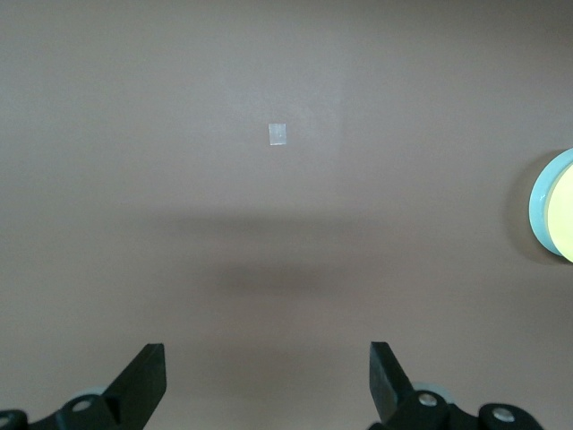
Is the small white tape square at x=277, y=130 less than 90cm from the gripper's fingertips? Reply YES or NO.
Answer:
YES.
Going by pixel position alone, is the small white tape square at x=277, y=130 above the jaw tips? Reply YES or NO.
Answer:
YES.
